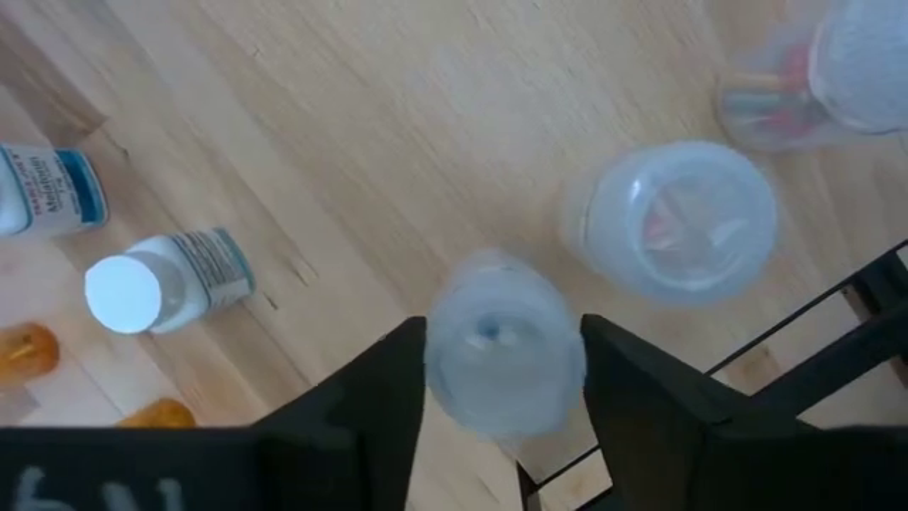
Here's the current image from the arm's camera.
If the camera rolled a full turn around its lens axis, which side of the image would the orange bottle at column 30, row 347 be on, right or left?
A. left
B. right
A. left
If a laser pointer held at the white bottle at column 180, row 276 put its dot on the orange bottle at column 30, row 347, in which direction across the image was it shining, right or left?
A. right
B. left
B. left
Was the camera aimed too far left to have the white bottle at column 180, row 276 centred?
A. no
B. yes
A. no
